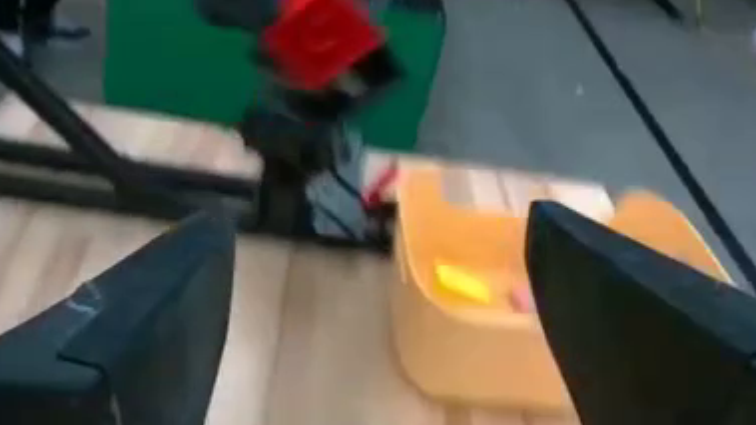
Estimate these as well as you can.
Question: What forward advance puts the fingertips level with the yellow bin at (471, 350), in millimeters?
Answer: 293mm

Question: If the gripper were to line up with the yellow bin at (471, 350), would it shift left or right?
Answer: right

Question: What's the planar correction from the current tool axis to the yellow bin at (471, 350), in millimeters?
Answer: right: 90mm and down: 266mm

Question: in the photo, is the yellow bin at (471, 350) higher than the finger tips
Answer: no

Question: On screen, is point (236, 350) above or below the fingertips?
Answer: below

